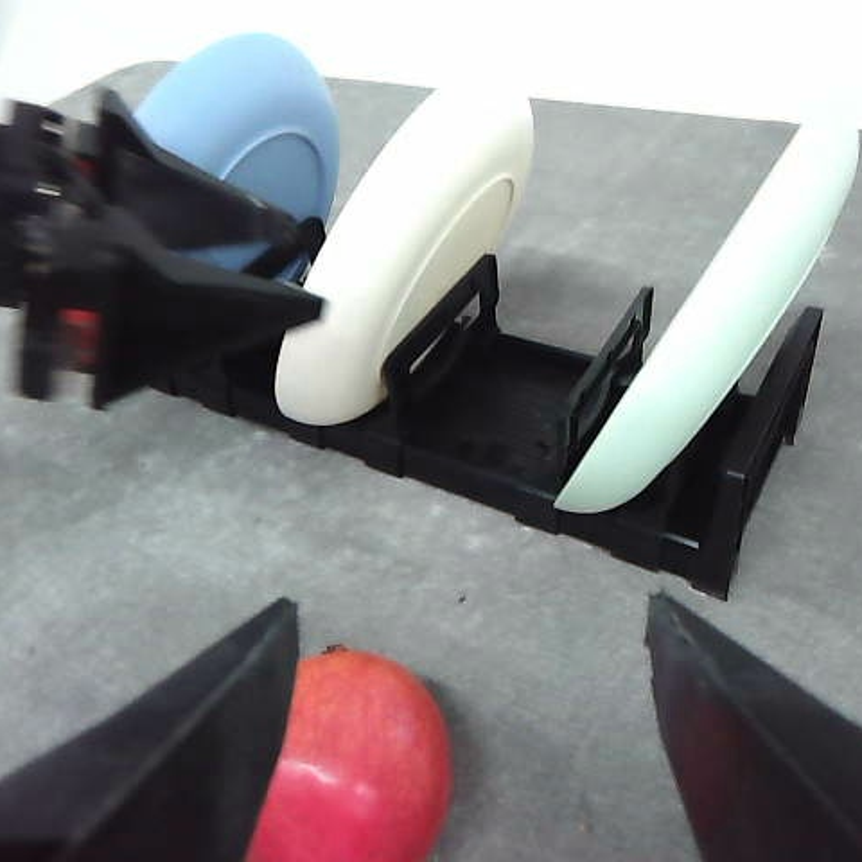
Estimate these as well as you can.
Question: What's the camera depth reading for the white plate located at (764, 261)?
Answer: approx. 25.3 centimeters

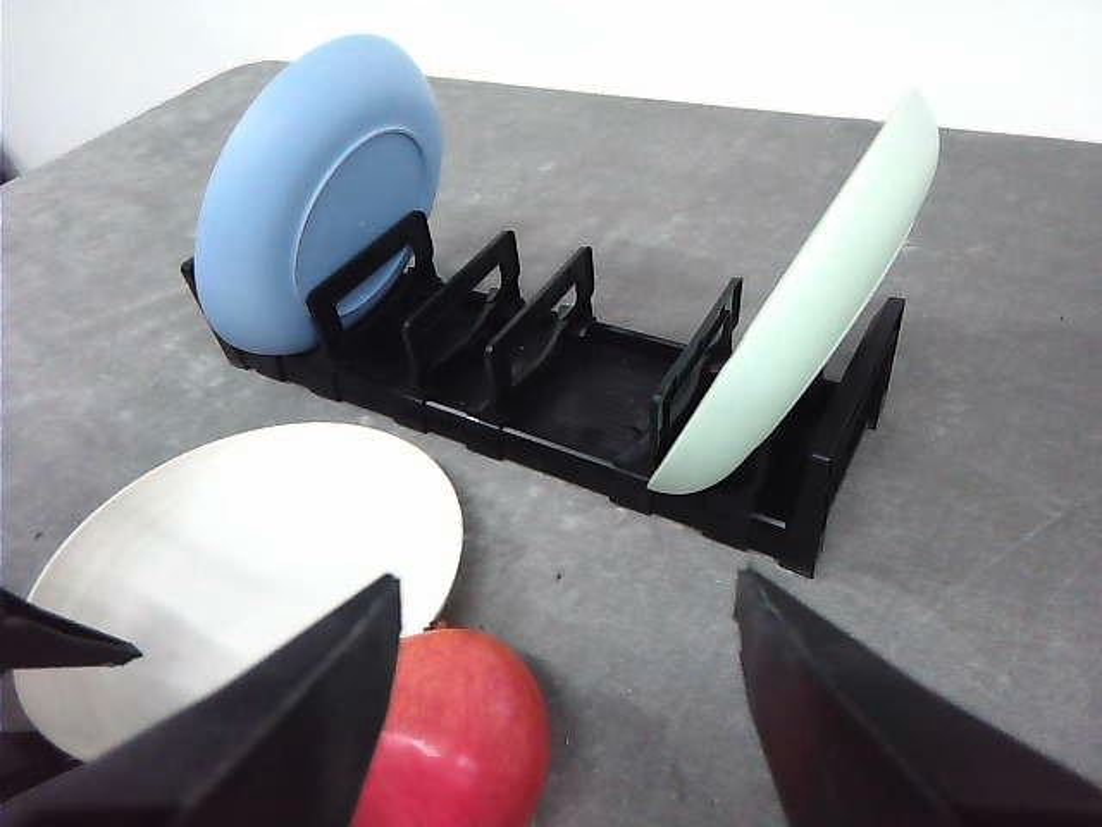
Question: What's the camera depth reading for the matt off-white plate located at (848, 254)?
Answer: approx. 25.3 centimeters

